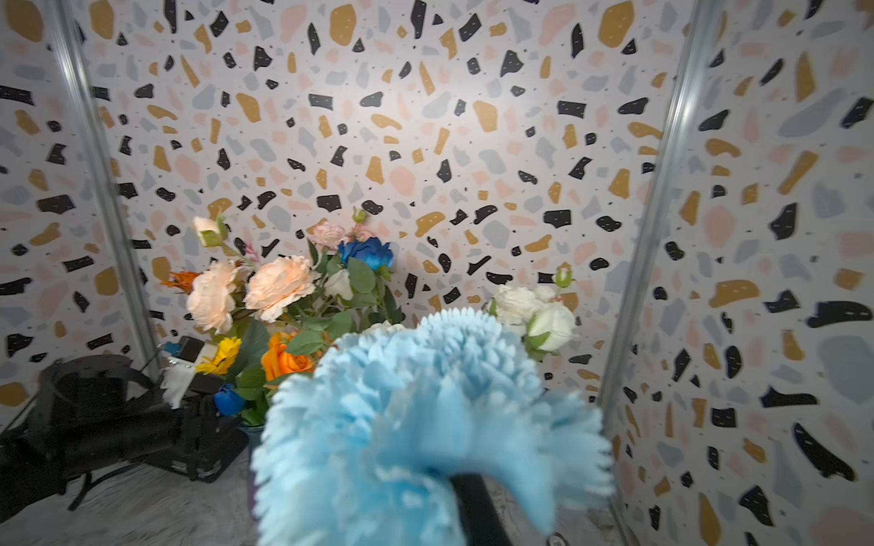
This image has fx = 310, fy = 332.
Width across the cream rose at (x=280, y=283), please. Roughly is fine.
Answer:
0.05 meters
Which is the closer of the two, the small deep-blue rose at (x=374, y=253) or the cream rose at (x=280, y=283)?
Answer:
The cream rose
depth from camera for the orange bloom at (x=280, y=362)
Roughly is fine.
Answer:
0.38 meters
